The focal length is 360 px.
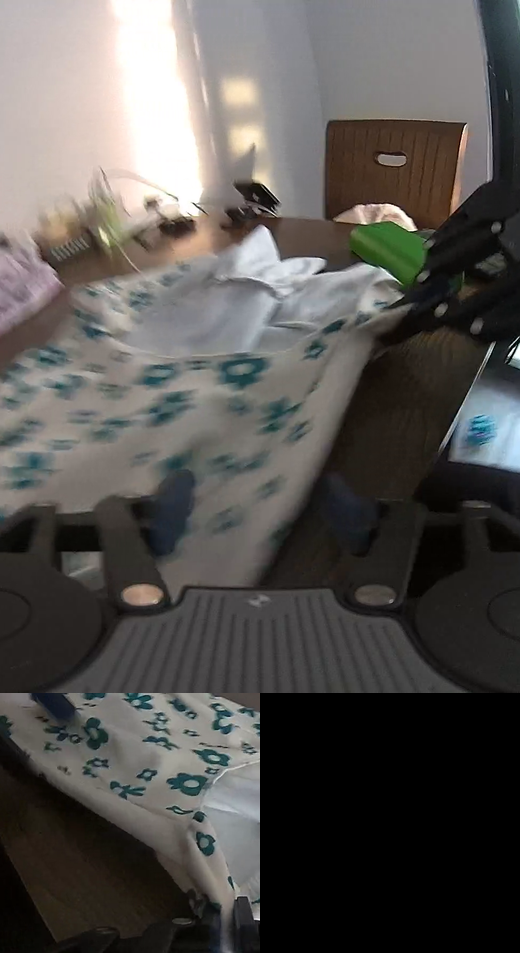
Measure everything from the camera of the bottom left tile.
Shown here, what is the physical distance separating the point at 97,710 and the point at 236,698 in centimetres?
25.7

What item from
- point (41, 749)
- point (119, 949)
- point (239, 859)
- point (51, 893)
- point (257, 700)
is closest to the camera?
point (119, 949)

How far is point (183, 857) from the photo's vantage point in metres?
0.167

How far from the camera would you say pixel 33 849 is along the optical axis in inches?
7.71

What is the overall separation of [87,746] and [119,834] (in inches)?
3.42

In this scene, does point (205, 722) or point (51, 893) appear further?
point (205, 722)

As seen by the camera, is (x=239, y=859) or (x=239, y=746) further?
(x=239, y=746)

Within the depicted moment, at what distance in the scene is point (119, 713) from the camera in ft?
1.018

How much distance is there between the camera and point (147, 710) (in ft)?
1.074

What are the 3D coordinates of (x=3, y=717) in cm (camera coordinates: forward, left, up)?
(28.5, 11.2, 8.6)

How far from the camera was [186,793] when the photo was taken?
237mm

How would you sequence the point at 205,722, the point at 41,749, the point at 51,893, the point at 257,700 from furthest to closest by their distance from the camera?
the point at 257,700
the point at 205,722
the point at 41,749
the point at 51,893

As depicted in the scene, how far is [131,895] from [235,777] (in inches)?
5.40

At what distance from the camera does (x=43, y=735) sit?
0.890 ft

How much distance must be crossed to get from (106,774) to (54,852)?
7.4 centimetres

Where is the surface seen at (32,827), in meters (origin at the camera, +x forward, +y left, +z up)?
(0.208, 0.058, -0.002)

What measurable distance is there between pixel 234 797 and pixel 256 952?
6.48 inches

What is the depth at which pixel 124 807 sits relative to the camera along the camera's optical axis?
0.199m

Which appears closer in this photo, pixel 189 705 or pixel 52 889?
pixel 52 889

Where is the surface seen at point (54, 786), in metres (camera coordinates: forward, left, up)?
(0.239, 0.052, 0.024)

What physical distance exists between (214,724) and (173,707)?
47 millimetres

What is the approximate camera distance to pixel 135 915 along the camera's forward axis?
0.175 meters

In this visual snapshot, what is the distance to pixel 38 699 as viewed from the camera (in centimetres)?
24.5
